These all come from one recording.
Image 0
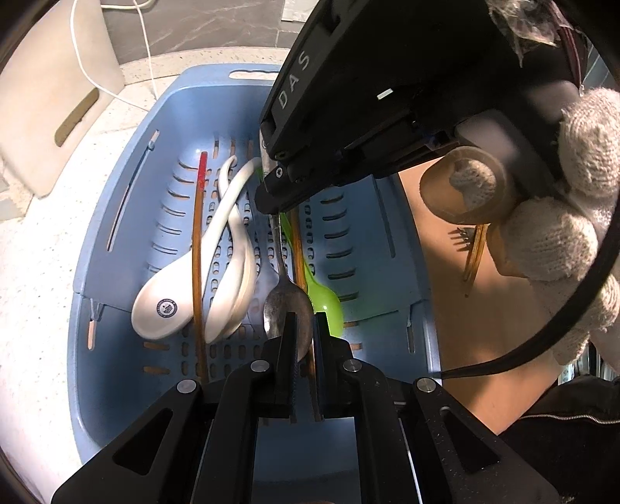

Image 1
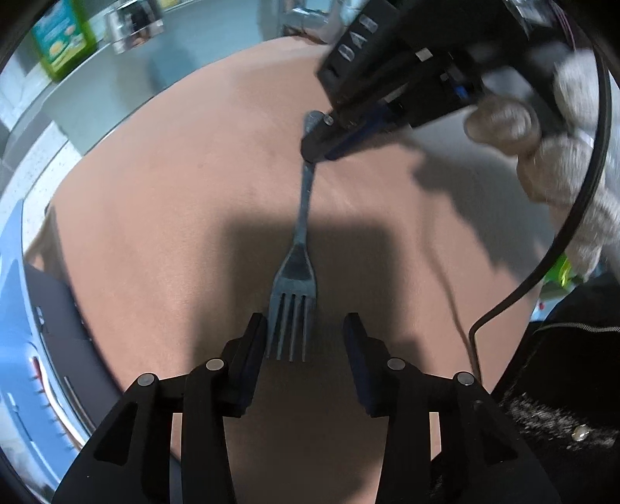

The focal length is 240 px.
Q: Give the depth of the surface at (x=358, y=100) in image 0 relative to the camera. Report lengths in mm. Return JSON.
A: {"result_mm": 61}
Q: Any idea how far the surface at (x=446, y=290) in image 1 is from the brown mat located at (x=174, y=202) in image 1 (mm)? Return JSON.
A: {"result_mm": 189}
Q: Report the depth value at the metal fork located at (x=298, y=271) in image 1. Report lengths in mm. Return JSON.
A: {"result_mm": 129}
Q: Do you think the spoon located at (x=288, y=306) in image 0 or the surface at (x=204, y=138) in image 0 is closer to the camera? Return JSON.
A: {"result": "spoon located at (x=288, y=306) in image 0"}
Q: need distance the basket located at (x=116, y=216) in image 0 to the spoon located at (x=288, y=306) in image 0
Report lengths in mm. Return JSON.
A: {"result_mm": 115}
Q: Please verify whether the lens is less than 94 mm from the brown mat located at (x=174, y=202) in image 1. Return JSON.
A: {"result": false}
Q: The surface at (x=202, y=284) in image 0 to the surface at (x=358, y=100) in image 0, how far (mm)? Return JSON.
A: {"result_mm": 140}
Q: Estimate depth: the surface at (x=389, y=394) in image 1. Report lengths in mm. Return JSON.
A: {"result_mm": 64}
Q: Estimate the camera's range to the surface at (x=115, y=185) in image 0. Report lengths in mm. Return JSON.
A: {"result_mm": 100}
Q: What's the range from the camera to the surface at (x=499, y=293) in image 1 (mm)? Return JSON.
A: {"result_mm": 137}
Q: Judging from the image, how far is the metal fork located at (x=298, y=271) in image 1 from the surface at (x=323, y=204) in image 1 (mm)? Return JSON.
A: {"result_mm": 46}
